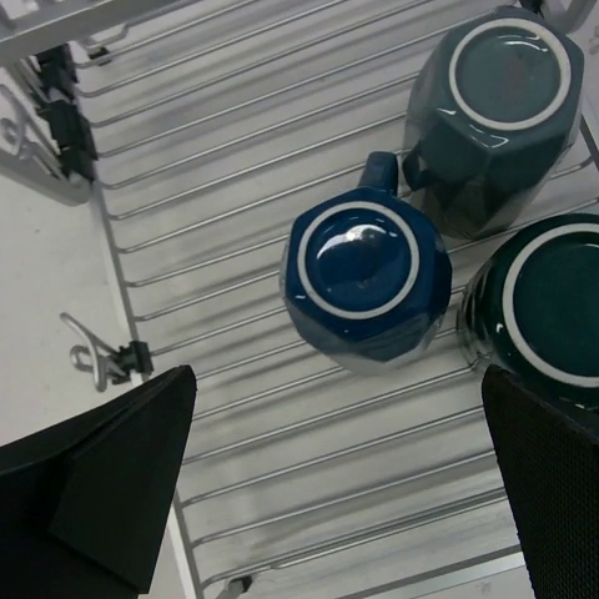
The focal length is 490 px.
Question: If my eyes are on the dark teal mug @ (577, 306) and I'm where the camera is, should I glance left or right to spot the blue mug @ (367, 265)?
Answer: Left

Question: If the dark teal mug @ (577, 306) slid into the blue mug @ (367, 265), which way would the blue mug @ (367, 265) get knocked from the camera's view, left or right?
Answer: Left

